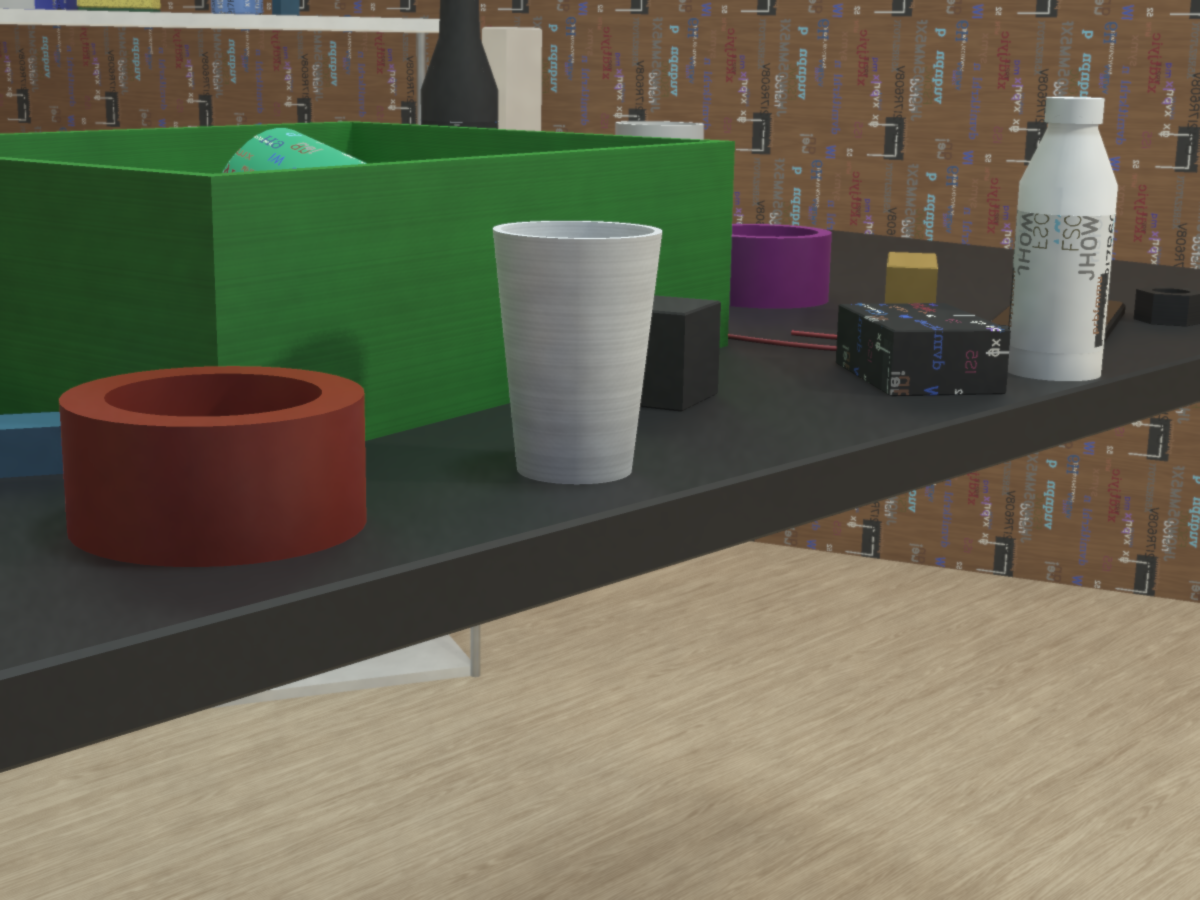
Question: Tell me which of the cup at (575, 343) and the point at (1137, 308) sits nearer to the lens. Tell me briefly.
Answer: The closer one is the cup at (575, 343).

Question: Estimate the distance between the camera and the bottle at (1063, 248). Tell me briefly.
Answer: Approximately 34.7 inches.

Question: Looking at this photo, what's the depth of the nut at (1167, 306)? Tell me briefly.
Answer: The camera is 42.8 inches from the nut at (1167, 306).

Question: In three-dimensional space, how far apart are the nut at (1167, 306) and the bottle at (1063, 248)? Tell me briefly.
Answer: I'd say 9.6 inches.

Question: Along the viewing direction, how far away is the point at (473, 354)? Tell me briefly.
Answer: Roughly 31.0 inches from the viewpoint.

